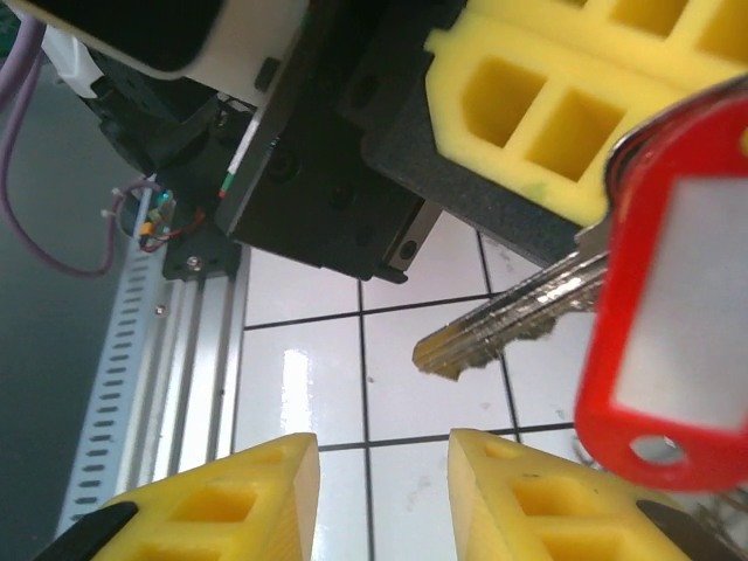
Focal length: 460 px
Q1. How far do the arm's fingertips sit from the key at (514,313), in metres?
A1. 0.046

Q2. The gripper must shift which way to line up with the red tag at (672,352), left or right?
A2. right

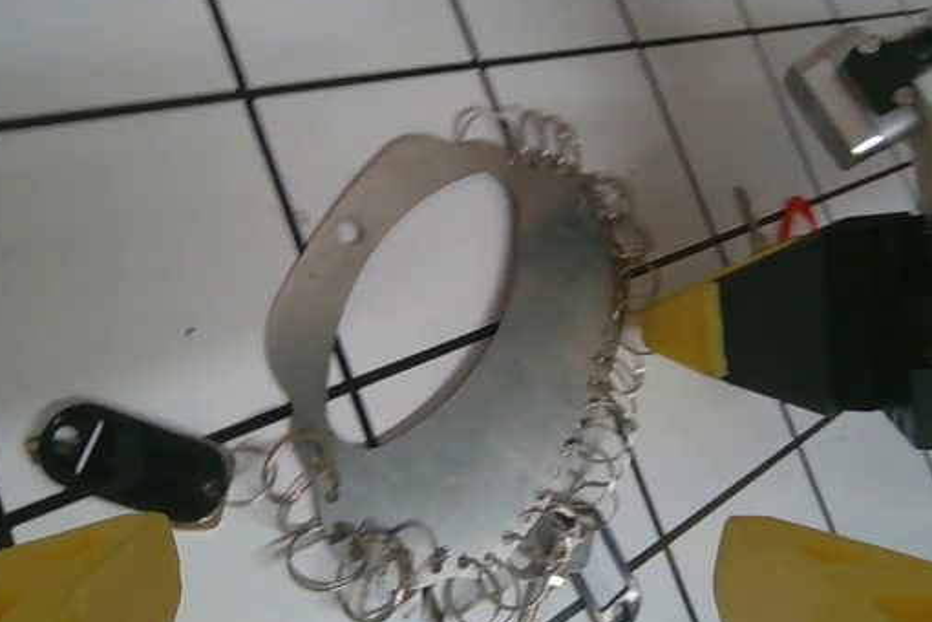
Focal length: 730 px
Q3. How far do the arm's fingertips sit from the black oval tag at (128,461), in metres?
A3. 0.124

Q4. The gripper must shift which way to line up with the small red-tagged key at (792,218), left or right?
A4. right

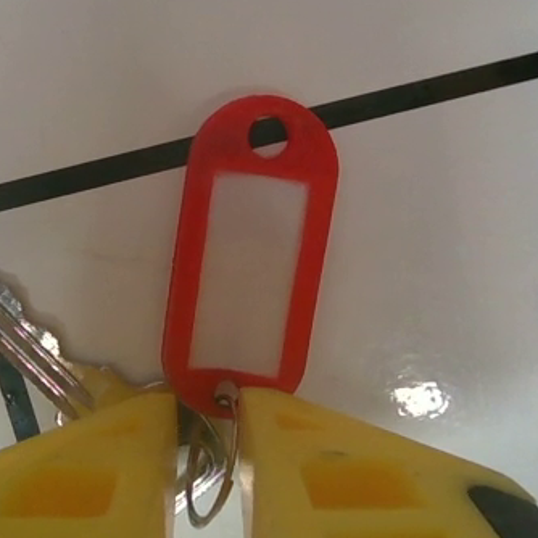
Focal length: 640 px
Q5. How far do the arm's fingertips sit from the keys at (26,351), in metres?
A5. 0.030

